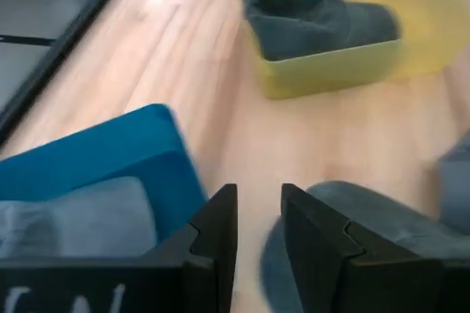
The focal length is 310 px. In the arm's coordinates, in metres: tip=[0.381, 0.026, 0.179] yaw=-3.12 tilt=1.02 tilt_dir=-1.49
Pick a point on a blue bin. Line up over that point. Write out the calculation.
Blue bin: pixel (131, 147)
Going straight down, the gripper lands at: (264, 307)
Offset right in the picture: about -0.133 m
Offset up in the picture: about 0.148 m
Picture right, in the arm's axes = (cos(yaw), sin(yaw)) = (cos(-3.12), sin(-3.12)) = (-1.000, -0.022)
Picture up, in the arm's axes = (-sin(yaw), cos(yaw)) = (0.022, -1.000)
Move = offset right * picture right + offset up * picture up = -0.133 * (-1.000, -0.022) + 0.148 * (0.022, -1.000) = (0.136, -0.145) m
Target = tip + move = (0.381, 0.026) + (0.136, -0.145) = (0.517, -0.119) m
Length of the move = sqrt(0.136^2 + (-0.145)^2) = 0.199 m
Lined up before moving (within 0.02 m)? 0.199 >= 0.02, so no
